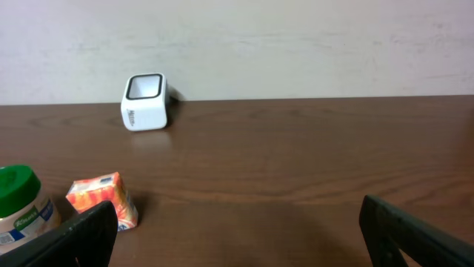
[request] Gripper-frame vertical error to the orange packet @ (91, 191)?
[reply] You'd move 9.1 cm down.
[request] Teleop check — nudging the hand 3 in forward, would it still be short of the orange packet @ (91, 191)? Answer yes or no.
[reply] Yes.
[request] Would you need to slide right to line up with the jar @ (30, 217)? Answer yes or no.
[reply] No.
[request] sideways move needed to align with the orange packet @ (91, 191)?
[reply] Roughly 15.3 cm left.
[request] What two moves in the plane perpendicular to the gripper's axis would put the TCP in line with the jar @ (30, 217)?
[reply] The gripper should go 22.5 cm left and 12.2 cm down.
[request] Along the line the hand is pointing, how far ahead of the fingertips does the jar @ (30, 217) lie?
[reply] Looks like 12.5 cm.
